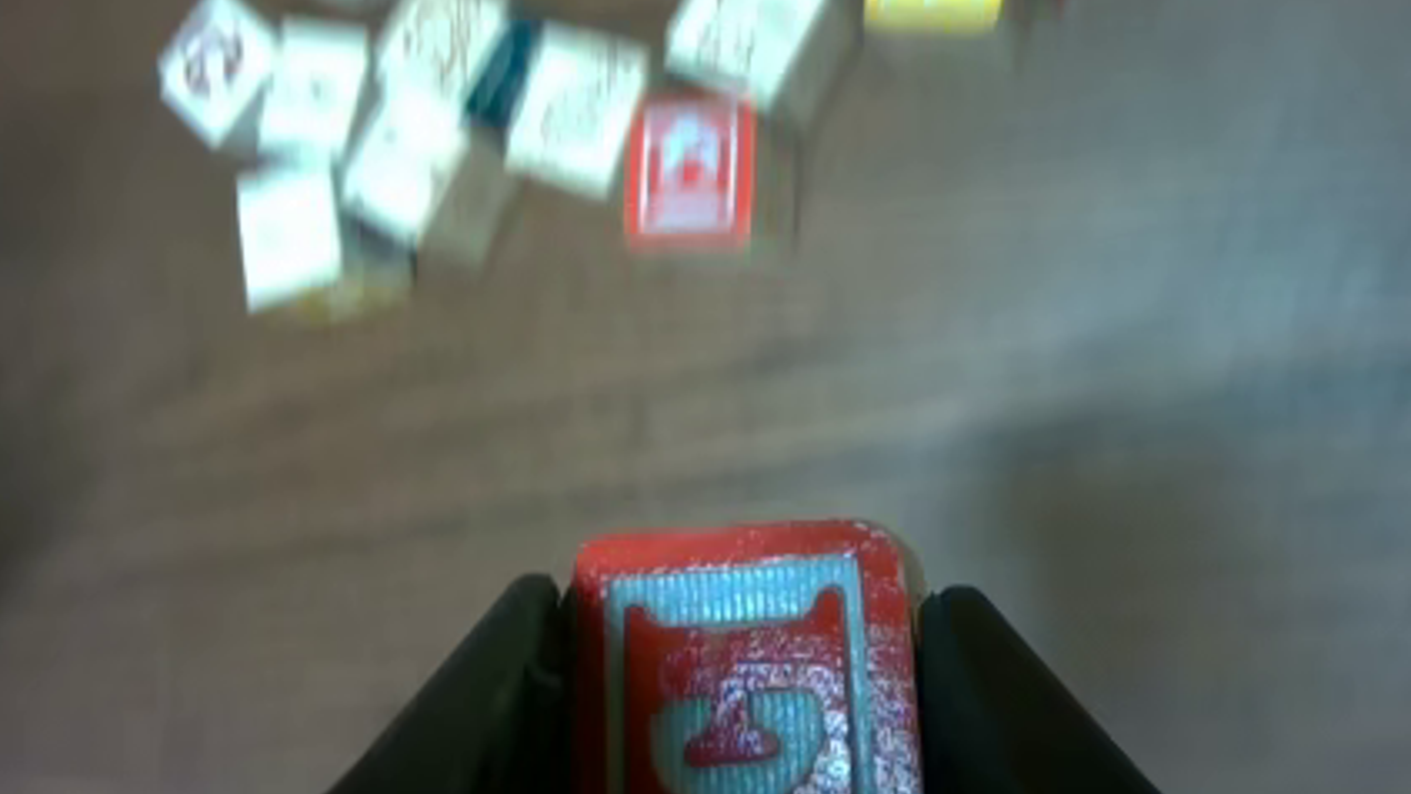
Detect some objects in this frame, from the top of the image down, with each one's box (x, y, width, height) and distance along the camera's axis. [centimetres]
white cube block: [260, 20, 110, 143], 27.6 cm
white cube block: [507, 23, 143, 177], 24.9 cm
white cube block: [344, 87, 170, 177], 26.1 cm
red cube block: [624, 97, 170, 160], 23.5 cm
white cube block: [237, 163, 173, 154], 26.7 cm

